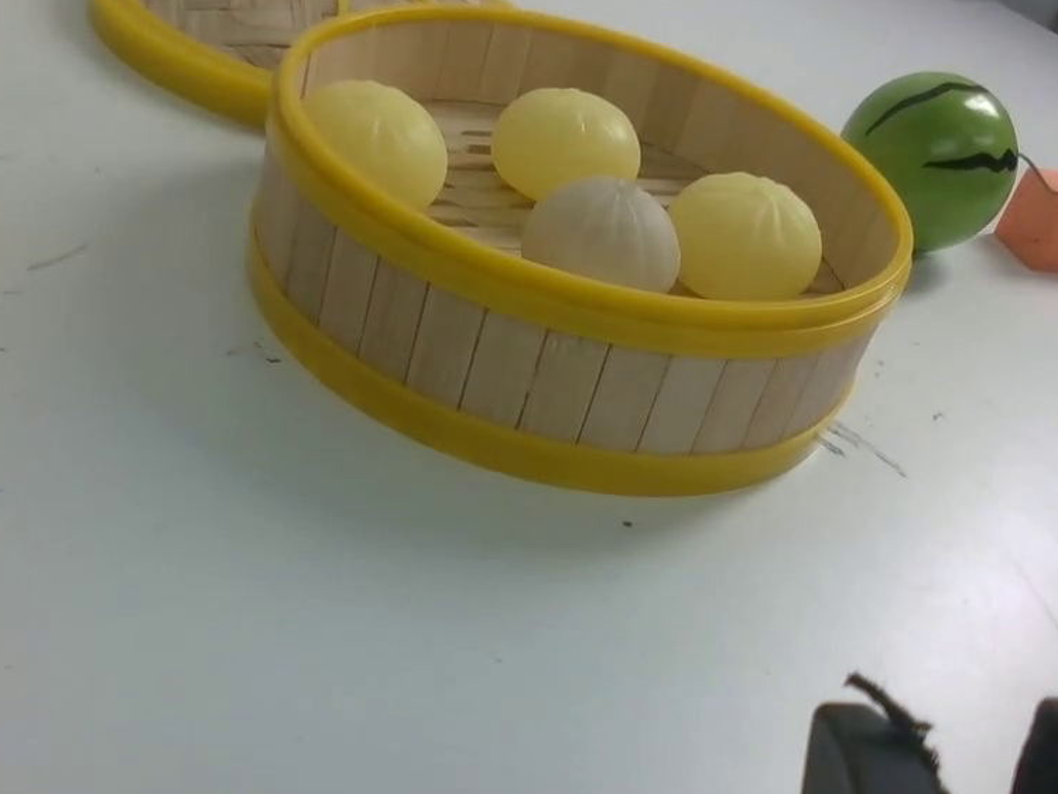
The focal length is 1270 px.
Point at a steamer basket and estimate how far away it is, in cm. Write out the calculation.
Pixel: (603, 387)
Endpoints: (264, 168), (867, 340)
Apparent size = sqrt((867 - 264)**2 + (340 - 168)**2) = 627 px
Actual size ~ 19.6 cm
Depth = focal length * actual size / apparent size = 1270 * 19.6 / 627 = 39.7 cm
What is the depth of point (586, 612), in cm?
34.7
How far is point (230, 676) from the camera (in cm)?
30.1
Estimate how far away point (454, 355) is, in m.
0.369
